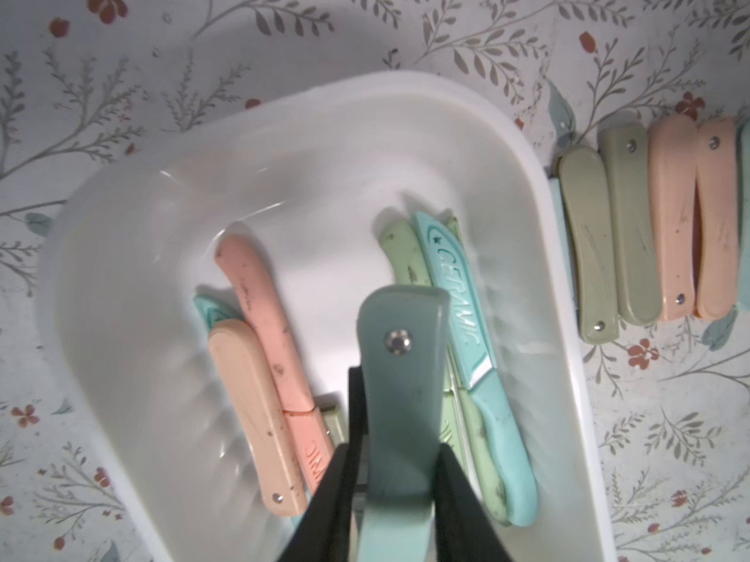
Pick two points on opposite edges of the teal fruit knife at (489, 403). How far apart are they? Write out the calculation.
Physical size ~ 16.7 cm
Edges: (432, 218), (528, 525)
Apparent size = sqrt((528 - 432)**2 + (525 - 218)**2) = 322 px
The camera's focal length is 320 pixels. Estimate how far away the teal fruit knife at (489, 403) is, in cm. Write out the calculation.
Distance from the camera = focal length * physical size / apparent size = 320 * 16.7 / 322 = 16.6 cm
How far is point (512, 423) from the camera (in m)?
0.165
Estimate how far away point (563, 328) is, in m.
0.106
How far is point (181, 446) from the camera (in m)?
0.129
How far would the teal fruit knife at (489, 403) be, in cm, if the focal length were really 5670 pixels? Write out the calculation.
Distance from the camera = focal length * physical size / apparent size = 5670 * 16.7 / 322 = 294.1 cm
